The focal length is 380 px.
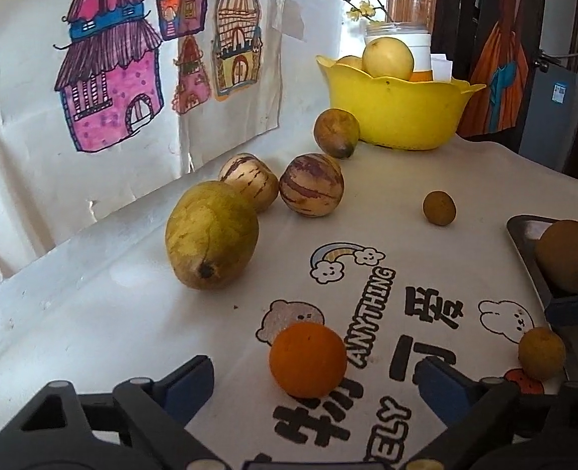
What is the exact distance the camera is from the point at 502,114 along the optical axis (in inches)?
40.43

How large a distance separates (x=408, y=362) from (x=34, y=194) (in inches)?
8.08

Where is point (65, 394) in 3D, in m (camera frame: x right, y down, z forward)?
(-0.062, 0.041, 0.081)

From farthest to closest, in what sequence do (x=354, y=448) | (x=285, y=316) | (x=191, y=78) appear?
(x=191, y=78) > (x=285, y=316) > (x=354, y=448)

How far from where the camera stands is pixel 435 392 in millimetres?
123

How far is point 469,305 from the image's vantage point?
0.678 ft

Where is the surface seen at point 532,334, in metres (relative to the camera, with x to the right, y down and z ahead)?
(0.125, 0.049, 0.158)

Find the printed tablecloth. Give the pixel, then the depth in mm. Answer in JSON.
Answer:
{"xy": [111, 304], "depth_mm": 192}

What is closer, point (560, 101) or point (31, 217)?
point (31, 217)

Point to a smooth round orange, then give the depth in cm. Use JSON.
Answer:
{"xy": [308, 359], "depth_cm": 14.2}

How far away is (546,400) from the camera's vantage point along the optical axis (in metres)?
0.07

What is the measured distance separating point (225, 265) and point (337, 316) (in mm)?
66

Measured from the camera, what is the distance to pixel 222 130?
0.31m

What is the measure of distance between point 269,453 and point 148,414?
70 millimetres

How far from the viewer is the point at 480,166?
0.43 m

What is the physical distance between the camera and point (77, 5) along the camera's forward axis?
0.15m

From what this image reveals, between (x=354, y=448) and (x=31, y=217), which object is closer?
(x=354, y=448)

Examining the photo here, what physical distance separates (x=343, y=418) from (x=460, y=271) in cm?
14.3

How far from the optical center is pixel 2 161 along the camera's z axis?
137 millimetres
